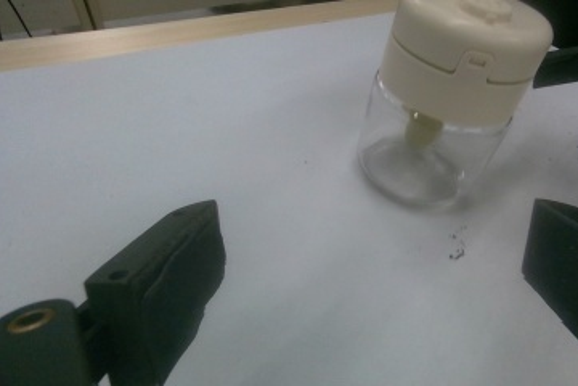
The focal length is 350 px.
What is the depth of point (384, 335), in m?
0.168
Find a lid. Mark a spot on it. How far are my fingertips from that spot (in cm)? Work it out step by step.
Where the fingertips would meet: at (370, 213), depth: about 11.2 cm
Lid: at (468, 45), depth: about 15.2 cm
Forward = object depth - fingertip depth = 15.2 - 11.2 = 4.0 cm
Right of the fingertips: about 4.7 cm
Down from the fingertips: about -7.1 cm
Straight-line distance = sqrt(forward^2 + right^2 + down^2) = sqrt(4.0^2 + 4.7^2 + (-7.1)^2) = 9.4 cm
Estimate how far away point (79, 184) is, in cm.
20.0
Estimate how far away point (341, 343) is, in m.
0.161
